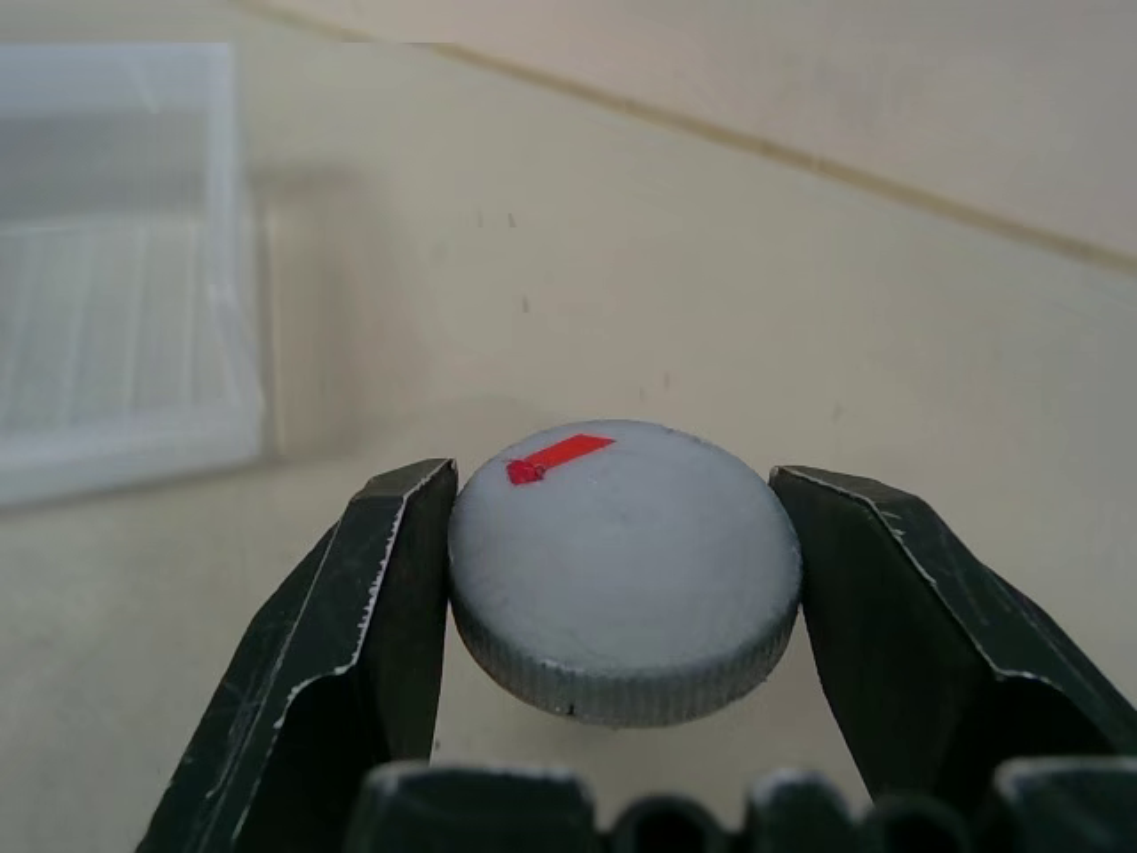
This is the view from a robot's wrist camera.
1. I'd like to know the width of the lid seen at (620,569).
0.043m
